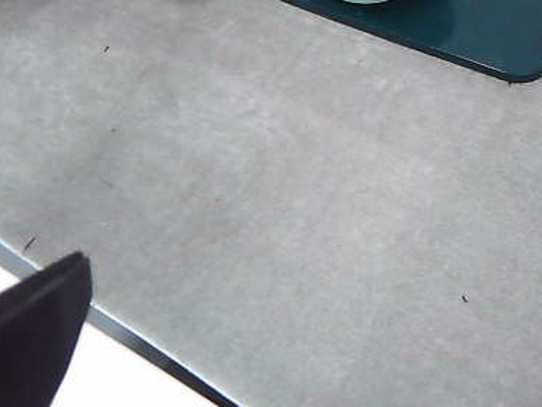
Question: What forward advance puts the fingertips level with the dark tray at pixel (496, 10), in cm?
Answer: 35.8 centimeters

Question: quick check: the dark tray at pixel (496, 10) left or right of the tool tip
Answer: right

